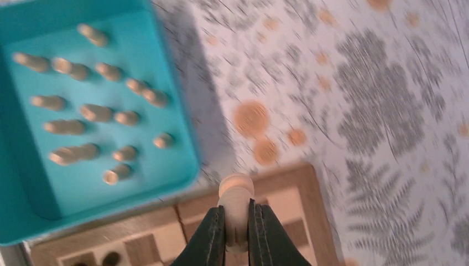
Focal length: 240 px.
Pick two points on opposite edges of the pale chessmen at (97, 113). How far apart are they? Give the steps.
Real size ~ 3.1 cm
Edge pixels: (80, 111), (111, 116)
Size in the image = sqrt((111 - 80)**2 + (116 - 111)**2) = 31 px
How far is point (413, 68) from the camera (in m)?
0.275
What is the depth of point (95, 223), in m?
0.238
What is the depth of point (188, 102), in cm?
25.4
